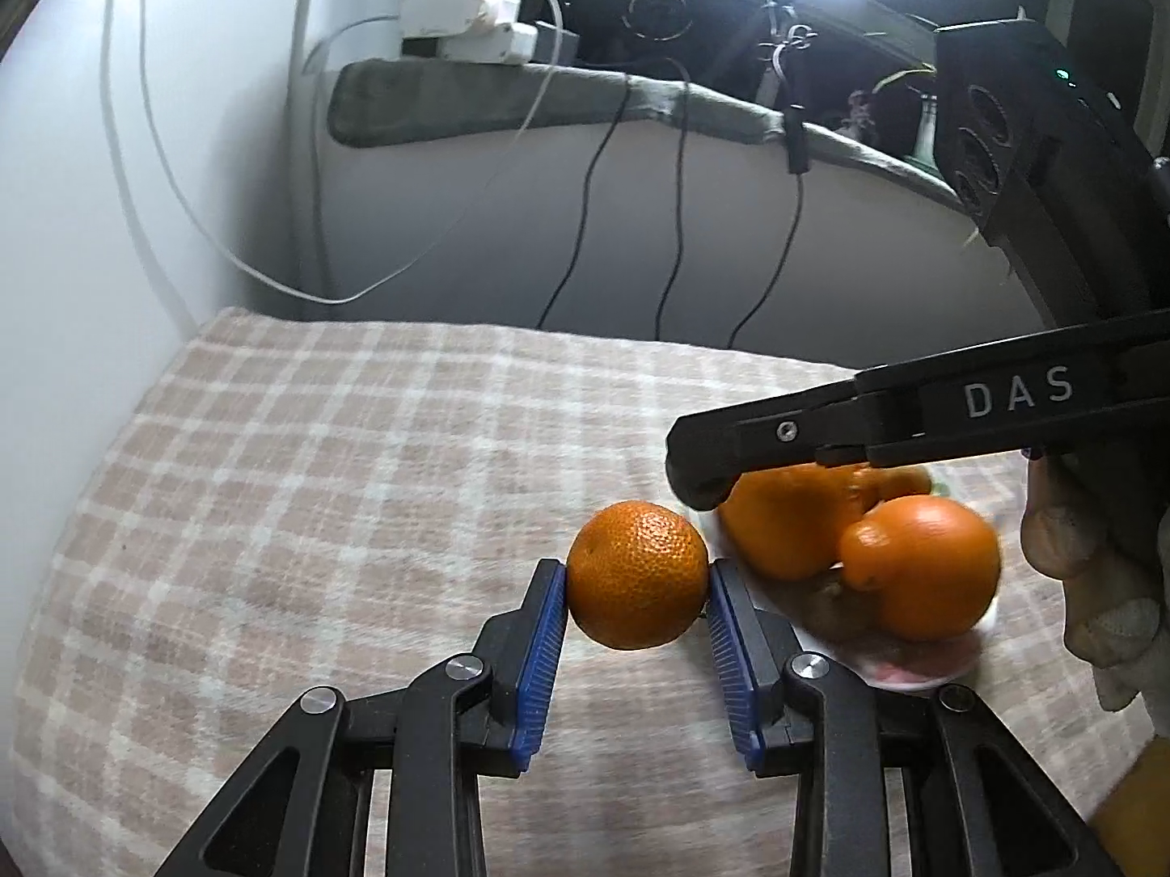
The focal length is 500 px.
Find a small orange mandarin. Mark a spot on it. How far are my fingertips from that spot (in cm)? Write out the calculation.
Where the fingertips would meet: pixel (636, 574), depth ≈ 13.1 cm
Small orange mandarin: pixel (638, 574), depth ≈ 10.6 cm
Forward = object depth − fingertip depth = 10.6 − 13.1 = -2.5 cm
Right of the fingertips ≈ 0.0 cm
Down from the fingertips ≈ -0.7 cm
Total distance = √(forward² + right² + down²) = √((-2.5)² + 0.0² + (-0.7)²) = 2.6 cm
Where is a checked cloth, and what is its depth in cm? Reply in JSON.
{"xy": [340, 474], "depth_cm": 21.9}
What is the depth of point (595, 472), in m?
0.26
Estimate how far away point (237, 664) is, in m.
0.13
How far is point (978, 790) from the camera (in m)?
0.04
